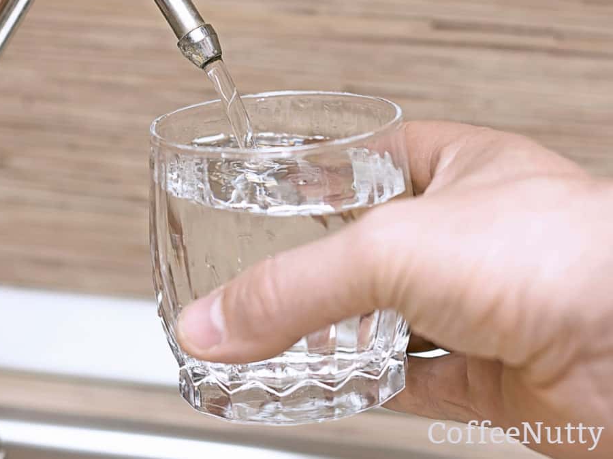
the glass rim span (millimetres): 73
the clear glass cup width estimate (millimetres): 79
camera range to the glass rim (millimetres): 443
